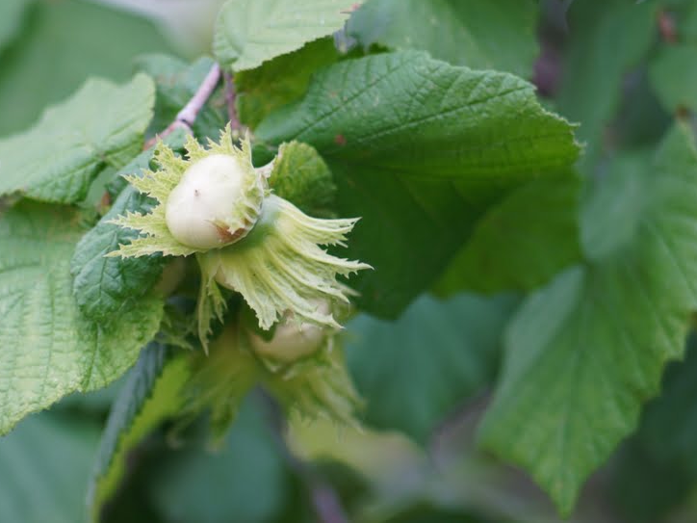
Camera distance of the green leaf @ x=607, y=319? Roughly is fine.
Somewhere near 32 cm.

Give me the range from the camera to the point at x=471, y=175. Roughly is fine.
27 cm, roughly.

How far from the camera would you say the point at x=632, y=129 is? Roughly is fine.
Looks like 41 cm.

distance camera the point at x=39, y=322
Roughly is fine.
Roughly 25 cm.

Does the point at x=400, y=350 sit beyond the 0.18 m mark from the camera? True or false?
True

